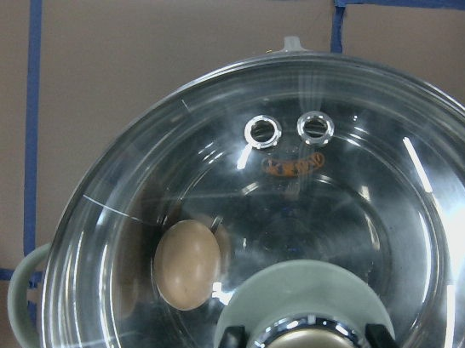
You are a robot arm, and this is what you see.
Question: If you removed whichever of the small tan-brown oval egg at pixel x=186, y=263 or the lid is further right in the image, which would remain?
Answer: the small tan-brown oval egg

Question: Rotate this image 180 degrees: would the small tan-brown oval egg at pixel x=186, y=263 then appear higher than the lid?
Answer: yes

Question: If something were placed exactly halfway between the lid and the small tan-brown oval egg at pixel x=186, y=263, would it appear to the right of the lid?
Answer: no

